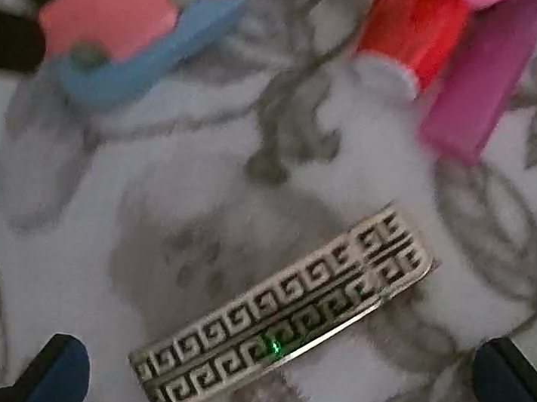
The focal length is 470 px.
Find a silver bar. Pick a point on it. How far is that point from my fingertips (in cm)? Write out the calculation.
Where the fingertips would meet: pixel (280, 331), depth ≈ 12.9 cm
Silver bar: pixel (342, 282), depth ≈ 11.9 cm
Ahead = object depth − fingertip depth = 11.9 − 12.9 = -1.0 cm
Right of the fingertips ≈ 1.6 cm
Down from the fingertips ≈ -1.6 cm
Total distance = √(ahead² + right² + down²) = √((-1.0)² + 1.6² + (-1.6)²) = 2.5 cm
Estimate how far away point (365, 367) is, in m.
0.117
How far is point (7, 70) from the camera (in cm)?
11.0
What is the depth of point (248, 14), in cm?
15.5
